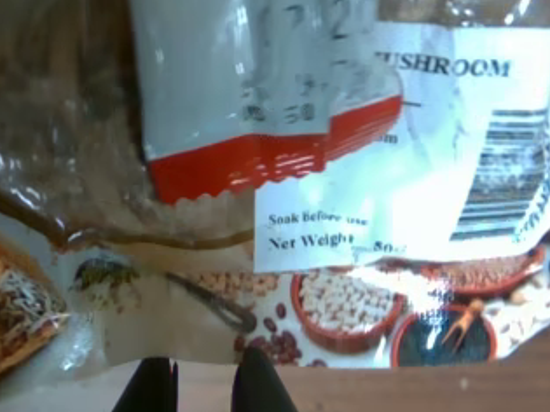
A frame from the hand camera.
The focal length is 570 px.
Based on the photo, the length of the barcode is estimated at 2.0 cm.
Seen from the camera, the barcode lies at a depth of 7.8 cm.
